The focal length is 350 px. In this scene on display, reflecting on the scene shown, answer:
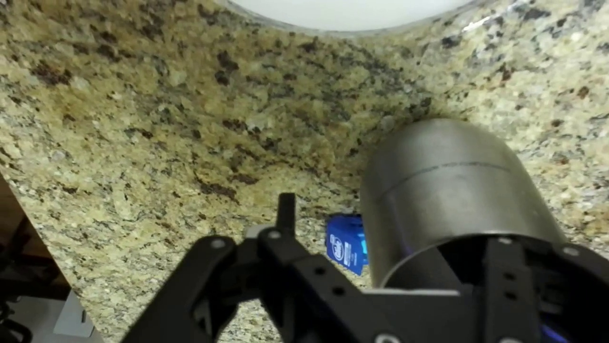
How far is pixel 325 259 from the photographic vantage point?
0.101 m

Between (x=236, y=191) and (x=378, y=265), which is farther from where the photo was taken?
(x=236, y=191)

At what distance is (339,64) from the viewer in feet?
0.657

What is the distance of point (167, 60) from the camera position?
21.0 centimetres

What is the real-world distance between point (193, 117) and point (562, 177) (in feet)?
0.803

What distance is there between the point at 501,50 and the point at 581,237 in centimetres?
16.4

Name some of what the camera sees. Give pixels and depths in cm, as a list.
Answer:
- blue floss box [343, 245]: 25.7 cm

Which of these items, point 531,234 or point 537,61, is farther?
point 537,61

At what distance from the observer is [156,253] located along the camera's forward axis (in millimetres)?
324

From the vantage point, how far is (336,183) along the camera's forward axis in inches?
9.92

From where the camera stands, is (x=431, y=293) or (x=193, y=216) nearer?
(x=431, y=293)

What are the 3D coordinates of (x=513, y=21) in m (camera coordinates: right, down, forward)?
(0.107, -0.077, 0.178)

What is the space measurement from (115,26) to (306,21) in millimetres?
110

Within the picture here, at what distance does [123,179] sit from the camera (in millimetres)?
272

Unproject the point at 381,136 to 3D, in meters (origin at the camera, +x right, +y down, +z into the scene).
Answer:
(0.050, -0.024, 0.226)

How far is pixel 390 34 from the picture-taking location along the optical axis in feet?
0.626

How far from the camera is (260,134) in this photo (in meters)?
0.234

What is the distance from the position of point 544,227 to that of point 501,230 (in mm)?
22
